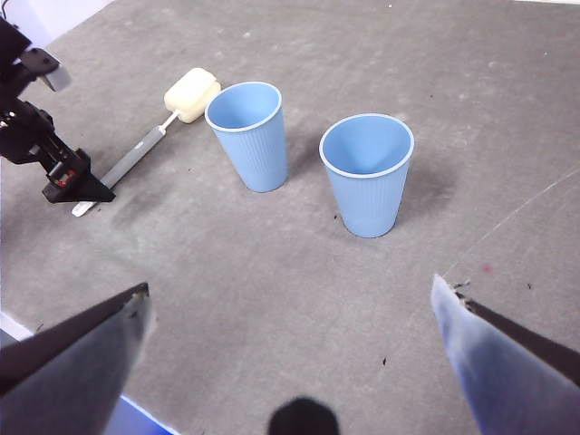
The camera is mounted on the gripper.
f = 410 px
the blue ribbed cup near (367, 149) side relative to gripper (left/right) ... right
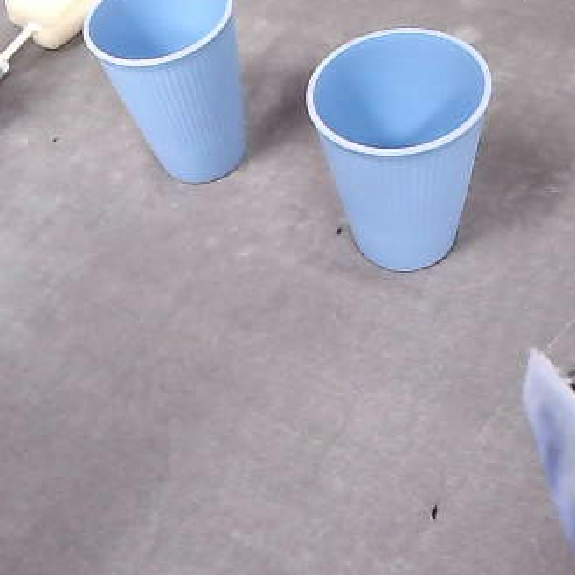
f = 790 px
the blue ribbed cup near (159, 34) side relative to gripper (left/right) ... left
